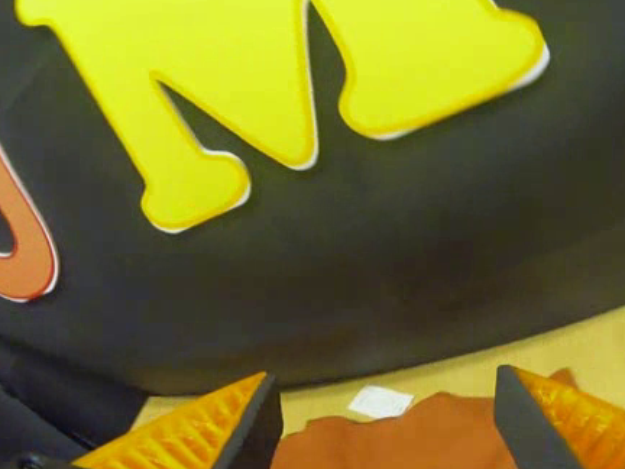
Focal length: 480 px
the depth at point <262, 31>? Reply in plain English.
The picture puts point <262, 31> at a depth of 13.6 in.
the depth at point <49, 184>? Reply in plain English.
The picture puts point <49, 184> at a depth of 19.5 in.
the depth at point <534, 117>? Reply in plain English.
The picture puts point <534, 117> at a depth of 13.4 in.
